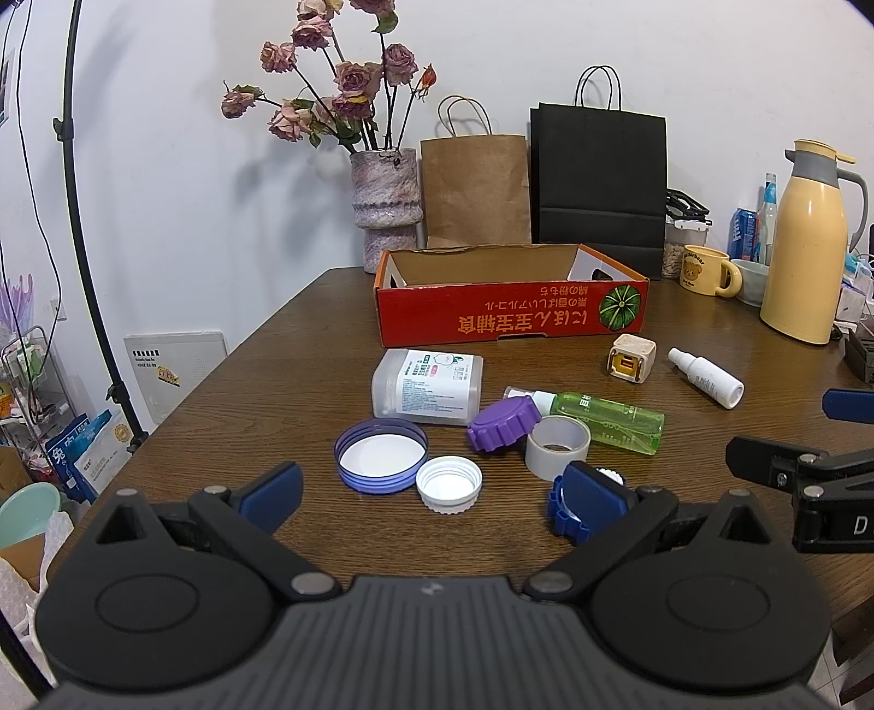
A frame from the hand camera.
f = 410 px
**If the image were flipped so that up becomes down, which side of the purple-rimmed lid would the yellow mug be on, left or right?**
right

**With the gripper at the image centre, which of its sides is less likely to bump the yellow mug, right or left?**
left

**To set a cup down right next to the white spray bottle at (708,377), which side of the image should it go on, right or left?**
right

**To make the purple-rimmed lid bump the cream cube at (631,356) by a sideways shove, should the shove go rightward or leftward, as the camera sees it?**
rightward

